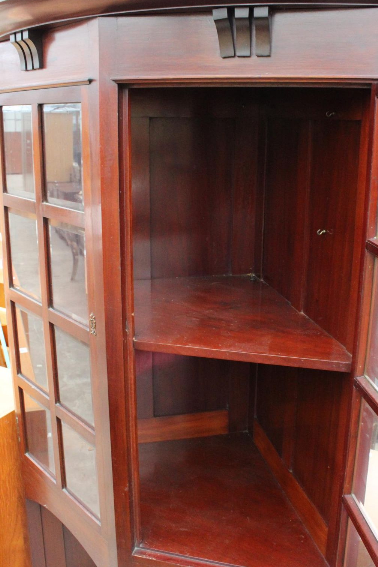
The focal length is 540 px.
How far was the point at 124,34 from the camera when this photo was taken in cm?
107

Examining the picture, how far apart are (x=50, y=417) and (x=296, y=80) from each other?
3.77 ft

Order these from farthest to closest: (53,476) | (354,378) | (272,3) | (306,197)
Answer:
1. (53,476)
2. (306,197)
3. (354,378)
4. (272,3)

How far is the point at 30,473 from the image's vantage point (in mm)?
1816

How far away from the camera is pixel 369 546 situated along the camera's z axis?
105 cm

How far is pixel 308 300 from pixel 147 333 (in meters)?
0.44

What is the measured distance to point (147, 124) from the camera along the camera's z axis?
1.67m

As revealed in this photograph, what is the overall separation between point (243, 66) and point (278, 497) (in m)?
1.25

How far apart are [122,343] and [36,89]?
65 cm

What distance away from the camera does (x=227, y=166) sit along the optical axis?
5.75 feet

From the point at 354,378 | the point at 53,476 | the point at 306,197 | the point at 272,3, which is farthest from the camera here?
the point at 53,476

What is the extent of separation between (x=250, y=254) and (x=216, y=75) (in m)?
0.87

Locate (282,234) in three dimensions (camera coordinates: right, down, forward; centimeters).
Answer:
(28, -15, 162)

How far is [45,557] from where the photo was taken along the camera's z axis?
205cm

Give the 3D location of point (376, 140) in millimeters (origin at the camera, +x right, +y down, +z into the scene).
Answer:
(357, -272, 1014)

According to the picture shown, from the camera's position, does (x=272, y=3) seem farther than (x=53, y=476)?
No

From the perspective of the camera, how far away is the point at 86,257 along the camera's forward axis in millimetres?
1269

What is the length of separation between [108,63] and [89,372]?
74 centimetres

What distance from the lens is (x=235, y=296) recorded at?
5.35 feet

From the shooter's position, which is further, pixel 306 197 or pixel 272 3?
pixel 306 197

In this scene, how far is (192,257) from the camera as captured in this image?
5.93 ft

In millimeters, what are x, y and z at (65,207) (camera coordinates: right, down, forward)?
(-300, -185, 1308)

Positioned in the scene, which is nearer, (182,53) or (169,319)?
(182,53)
